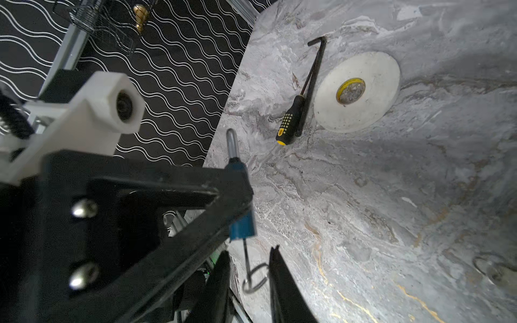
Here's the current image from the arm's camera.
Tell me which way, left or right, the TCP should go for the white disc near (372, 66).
right
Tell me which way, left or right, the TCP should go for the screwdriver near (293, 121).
right
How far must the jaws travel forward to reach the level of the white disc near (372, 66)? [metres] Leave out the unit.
0.221
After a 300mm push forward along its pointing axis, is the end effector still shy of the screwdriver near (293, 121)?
No.
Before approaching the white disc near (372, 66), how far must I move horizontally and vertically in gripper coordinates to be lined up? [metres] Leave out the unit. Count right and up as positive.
(0.179, 0.080)
